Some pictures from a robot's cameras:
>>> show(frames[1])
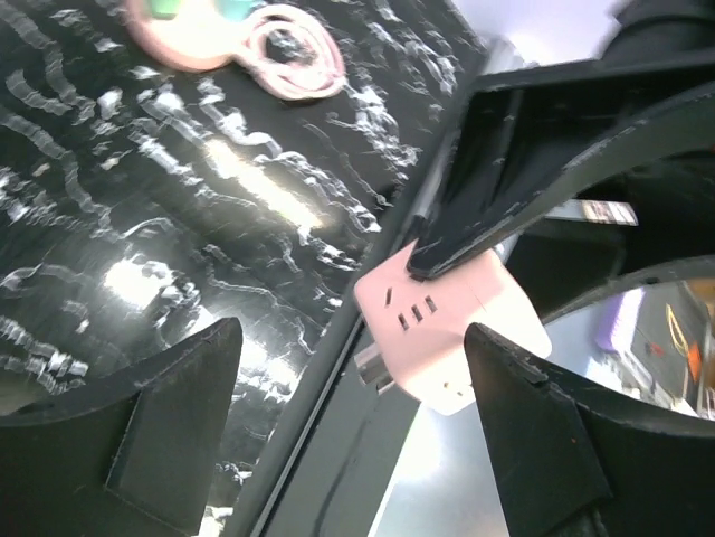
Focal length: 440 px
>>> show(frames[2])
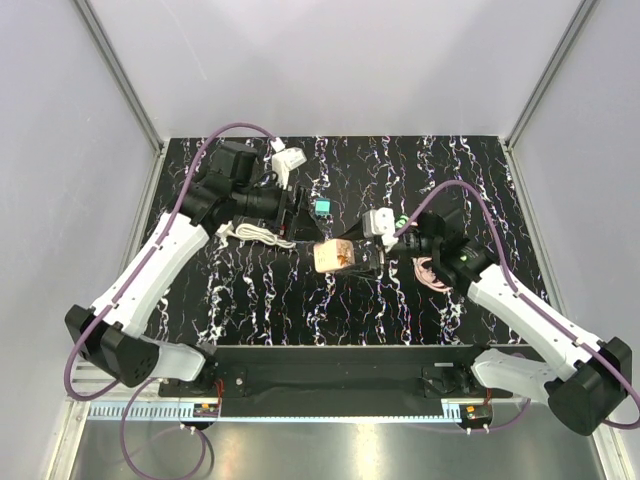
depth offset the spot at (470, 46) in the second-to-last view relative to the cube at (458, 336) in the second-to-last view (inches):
20
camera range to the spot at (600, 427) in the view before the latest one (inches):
3
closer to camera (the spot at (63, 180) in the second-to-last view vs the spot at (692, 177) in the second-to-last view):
spot at (692, 177) in the second-to-last view
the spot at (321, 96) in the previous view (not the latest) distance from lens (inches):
19
